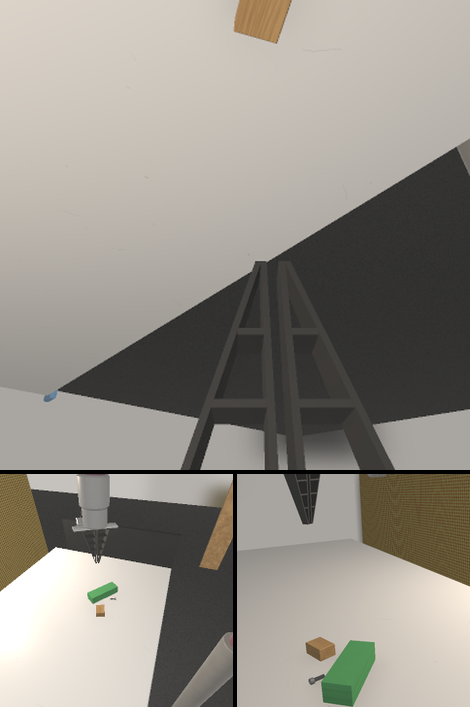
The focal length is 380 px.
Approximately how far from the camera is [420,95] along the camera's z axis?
307 millimetres

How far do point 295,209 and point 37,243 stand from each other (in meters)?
0.339

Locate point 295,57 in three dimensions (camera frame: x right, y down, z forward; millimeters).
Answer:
(46, -134, 287)

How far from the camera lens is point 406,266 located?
1881 mm

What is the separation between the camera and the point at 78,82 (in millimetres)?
314

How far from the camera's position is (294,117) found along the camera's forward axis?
0.330m

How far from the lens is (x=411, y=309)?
2246 mm

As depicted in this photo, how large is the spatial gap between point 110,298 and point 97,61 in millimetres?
418

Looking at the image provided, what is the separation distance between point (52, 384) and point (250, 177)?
3.186ft

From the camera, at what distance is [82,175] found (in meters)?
0.401

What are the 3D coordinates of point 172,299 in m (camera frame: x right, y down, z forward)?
(-0.099, 0.103, 0.622)

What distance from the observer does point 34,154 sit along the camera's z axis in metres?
0.381

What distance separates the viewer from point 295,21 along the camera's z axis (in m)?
0.266

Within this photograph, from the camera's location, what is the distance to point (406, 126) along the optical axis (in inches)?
13.08

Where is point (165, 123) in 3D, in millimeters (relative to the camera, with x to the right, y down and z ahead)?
(-62, -100, 342)
